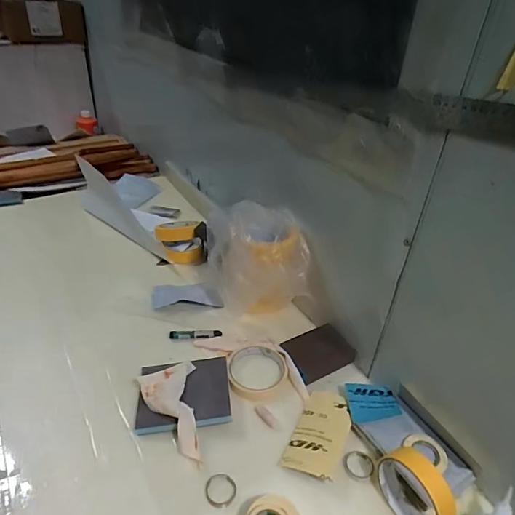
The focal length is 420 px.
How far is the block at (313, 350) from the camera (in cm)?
63.4
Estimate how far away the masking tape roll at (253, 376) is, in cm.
60.0
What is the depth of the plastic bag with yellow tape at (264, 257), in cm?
67.6
